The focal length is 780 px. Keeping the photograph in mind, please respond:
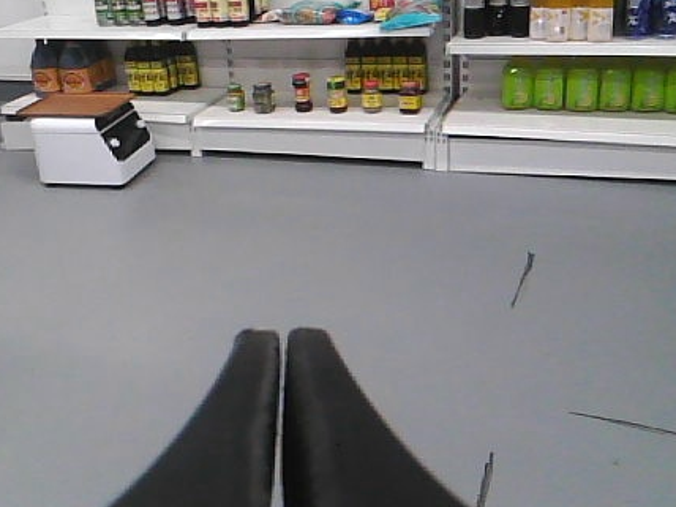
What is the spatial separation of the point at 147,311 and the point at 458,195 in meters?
1.062

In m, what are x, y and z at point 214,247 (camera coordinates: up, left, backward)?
(0.017, 0.364, -2.271)

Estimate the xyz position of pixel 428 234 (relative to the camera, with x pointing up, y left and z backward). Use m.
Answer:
(0.055, -0.257, -2.263)

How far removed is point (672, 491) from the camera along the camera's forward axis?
1378 mm

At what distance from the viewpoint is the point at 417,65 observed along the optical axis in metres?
2.813

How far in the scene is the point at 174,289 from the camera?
6.749 ft

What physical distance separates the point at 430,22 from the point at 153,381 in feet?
4.938

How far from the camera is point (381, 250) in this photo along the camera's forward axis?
219.3 cm

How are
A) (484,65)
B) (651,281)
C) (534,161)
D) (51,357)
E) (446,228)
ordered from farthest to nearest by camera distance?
(484,65) → (534,161) → (446,228) → (651,281) → (51,357)

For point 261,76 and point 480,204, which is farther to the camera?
point 261,76

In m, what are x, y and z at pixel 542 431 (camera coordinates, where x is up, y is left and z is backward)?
(-0.328, -0.375, -1.518)

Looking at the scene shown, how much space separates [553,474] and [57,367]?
3.512 feet

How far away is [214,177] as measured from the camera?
9.058 ft

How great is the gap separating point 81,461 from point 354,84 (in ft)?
5.933

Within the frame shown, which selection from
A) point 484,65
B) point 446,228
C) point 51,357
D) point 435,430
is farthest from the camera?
point 484,65

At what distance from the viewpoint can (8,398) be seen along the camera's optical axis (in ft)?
5.497

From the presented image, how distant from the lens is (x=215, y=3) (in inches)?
109.85

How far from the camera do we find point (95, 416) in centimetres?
160.9

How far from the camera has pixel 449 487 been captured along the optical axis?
1.404m

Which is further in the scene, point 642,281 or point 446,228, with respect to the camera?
point 446,228

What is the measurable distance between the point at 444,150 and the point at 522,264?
0.692 meters

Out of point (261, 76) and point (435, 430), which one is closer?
point (435, 430)

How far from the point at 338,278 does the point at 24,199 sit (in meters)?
1.282
